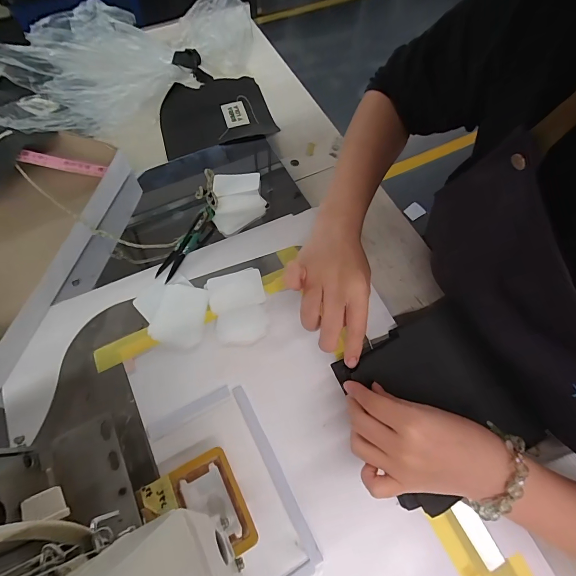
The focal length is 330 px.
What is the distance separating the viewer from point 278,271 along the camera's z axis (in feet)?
1.258

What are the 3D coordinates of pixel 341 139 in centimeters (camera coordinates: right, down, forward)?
(8.0, -22.5, 49.6)

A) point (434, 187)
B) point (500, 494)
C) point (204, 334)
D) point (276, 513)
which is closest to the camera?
point (500, 494)

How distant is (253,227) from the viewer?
40.8cm

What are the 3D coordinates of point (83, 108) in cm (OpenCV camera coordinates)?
(-25.5, -22.4, 41.0)

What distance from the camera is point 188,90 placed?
0.503m

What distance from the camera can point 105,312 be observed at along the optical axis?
1.175ft

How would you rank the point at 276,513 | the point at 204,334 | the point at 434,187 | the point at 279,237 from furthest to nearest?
1. the point at 434,187
2. the point at 279,237
3. the point at 204,334
4. the point at 276,513

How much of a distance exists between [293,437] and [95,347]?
0.222m

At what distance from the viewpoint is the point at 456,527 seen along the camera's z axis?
0.976ft

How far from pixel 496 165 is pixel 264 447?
1.013 ft

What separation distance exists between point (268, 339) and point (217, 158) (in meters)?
0.270

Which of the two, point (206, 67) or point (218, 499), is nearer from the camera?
point (218, 499)

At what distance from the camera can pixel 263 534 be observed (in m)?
0.284

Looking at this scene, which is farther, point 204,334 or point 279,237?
point 279,237

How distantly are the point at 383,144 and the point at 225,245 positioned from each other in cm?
21.2

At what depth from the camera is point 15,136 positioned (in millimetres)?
396

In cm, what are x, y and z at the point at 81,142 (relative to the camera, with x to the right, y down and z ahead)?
(-25.9, -18.3, 41.2)

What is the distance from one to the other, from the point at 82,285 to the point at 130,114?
0.752 feet

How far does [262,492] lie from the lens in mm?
299

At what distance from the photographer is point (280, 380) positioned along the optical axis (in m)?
0.337

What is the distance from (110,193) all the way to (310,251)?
260 mm
